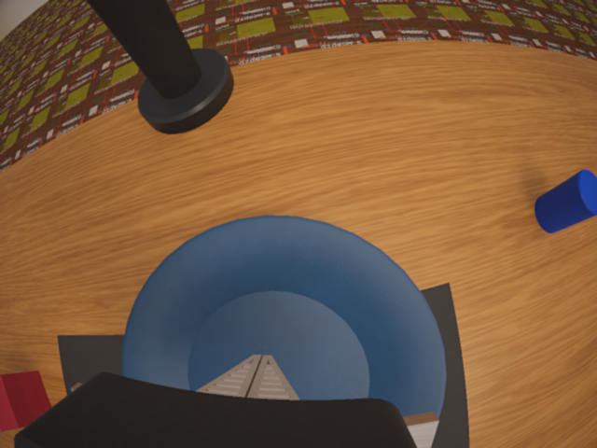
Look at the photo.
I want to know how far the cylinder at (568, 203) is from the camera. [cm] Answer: 13.7
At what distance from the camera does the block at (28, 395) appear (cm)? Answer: 14.6
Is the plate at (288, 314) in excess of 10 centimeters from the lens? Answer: Yes
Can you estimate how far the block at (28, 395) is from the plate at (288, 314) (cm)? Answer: 26.3
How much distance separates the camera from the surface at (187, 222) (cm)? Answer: 20.0
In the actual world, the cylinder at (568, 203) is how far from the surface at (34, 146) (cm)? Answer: 217.8
